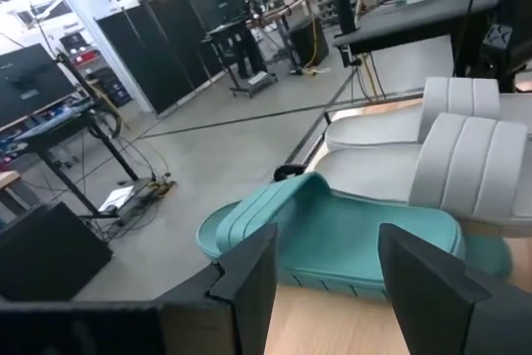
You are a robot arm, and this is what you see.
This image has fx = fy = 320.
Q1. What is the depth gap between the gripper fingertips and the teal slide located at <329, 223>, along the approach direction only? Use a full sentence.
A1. The remaining forward travel before the fingers are even with the teal slide located at <329, 223> is 169 millimetres.

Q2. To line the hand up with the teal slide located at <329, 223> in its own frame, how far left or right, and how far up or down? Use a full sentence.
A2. In the tool frame, pointing the fingers straight at the teal slide located at <329, 223> calls for a shift of 16 millimetres right and 83 millimetres down.

